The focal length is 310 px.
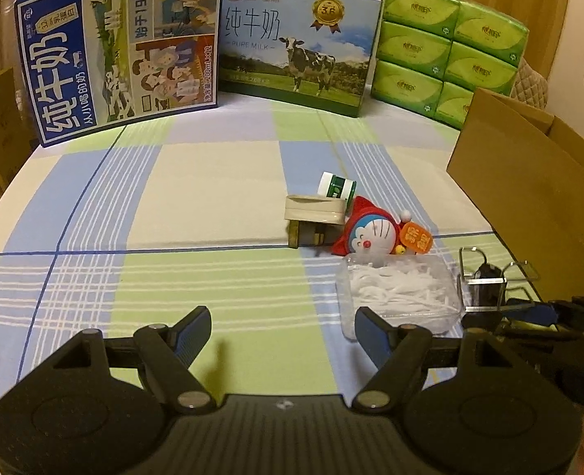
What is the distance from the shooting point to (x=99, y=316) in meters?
0.185

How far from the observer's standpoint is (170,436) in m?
0.047

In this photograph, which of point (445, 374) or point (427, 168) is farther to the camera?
point (427, 168)

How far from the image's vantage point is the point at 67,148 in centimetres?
32.5

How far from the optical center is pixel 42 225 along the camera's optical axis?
23.3cm

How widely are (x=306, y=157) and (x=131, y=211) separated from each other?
20.6cm

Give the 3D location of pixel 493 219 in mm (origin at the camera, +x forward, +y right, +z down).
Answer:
(305, 237, -21)

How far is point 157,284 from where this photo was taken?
0.699ft

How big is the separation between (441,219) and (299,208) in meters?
0.170

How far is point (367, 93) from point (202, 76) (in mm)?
340

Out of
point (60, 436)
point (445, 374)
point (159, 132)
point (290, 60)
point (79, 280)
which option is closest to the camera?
point (60, 436)

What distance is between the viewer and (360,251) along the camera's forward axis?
0.751ft

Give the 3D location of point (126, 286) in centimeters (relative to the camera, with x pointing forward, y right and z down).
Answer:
(20.7, -12.6, 3.7)

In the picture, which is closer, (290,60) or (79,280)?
(79,280)

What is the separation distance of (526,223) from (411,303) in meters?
0.183

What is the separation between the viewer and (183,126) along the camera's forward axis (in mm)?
384

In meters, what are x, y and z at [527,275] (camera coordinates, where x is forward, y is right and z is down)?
(0.257, 0.254, 0.041)

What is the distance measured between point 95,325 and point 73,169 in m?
0.227

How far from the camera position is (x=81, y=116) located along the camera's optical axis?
32.9 centimetres

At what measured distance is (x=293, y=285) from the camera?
22.9cm

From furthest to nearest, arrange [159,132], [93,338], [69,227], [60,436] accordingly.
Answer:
[159,132] > [69,227] > [93,338] > [60,436]

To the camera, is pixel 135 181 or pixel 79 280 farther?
pixel 135 181

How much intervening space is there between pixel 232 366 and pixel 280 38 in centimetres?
44.4
